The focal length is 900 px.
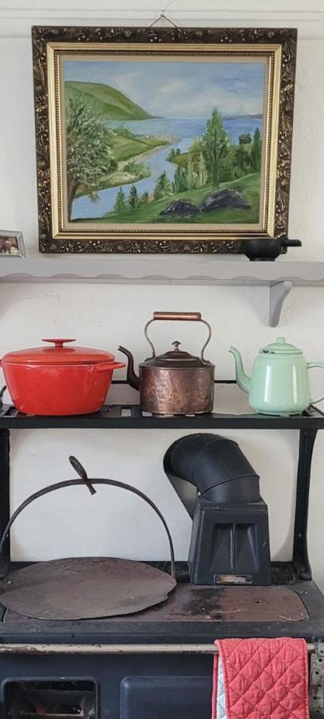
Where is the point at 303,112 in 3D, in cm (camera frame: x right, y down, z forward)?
(32, -56, 214)

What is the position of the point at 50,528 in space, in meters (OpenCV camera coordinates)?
(-0.27, 0.41, 2.17)

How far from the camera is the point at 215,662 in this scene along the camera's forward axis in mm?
1703

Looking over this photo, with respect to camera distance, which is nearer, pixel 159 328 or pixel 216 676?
pixel 216 676

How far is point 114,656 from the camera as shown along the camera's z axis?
172cm

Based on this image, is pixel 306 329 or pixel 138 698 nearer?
pixel 138 698

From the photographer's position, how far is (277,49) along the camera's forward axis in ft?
6.76

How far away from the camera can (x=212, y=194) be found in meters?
2.11

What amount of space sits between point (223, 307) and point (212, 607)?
0.71 metres

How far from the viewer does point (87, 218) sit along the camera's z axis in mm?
2100

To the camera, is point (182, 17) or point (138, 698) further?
point (182, 17)

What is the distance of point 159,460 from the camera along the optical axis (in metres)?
2.18

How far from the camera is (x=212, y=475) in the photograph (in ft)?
6.42

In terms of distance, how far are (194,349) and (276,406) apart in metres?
0.31

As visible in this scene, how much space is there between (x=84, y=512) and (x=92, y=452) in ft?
0.49

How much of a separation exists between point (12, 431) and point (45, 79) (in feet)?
2.61

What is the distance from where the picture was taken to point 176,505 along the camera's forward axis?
7.19ft

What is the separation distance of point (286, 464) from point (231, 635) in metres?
0.57

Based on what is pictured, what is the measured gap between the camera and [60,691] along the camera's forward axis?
5.82ft

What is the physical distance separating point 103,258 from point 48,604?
0.78 metres

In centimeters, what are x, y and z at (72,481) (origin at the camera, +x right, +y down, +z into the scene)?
(-19, 27, 195)
